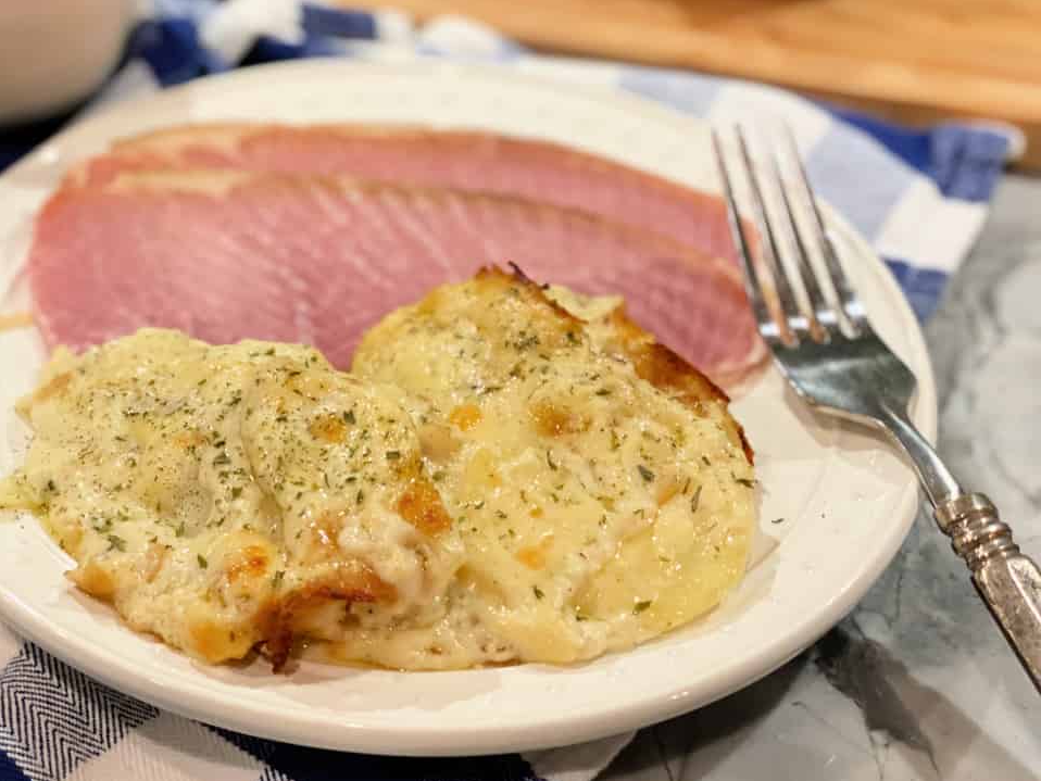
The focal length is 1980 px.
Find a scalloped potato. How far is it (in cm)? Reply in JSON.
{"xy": [398, 483], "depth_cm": 42.2}
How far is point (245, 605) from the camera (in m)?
0.408
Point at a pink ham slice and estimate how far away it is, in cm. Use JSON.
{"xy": [346, 264], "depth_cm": 52.3}
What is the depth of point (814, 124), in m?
0.630
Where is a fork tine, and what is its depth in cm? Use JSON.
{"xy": [745, 249], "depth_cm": 52.5}
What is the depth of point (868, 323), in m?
0.507
